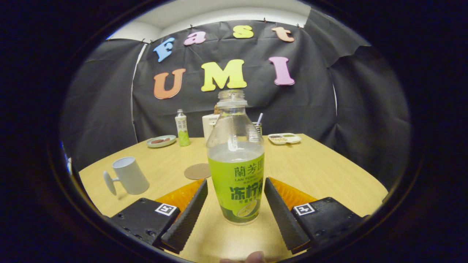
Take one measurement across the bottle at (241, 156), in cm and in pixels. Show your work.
Actual size ≈ 5.8 cm
Edges: (208, 159), (264, 155)
Apparent size = √((264 - 208)² + (159 - 155)²) = 56 px
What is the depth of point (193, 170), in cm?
32.8
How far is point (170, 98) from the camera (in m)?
0.768
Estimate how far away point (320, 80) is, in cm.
62.0
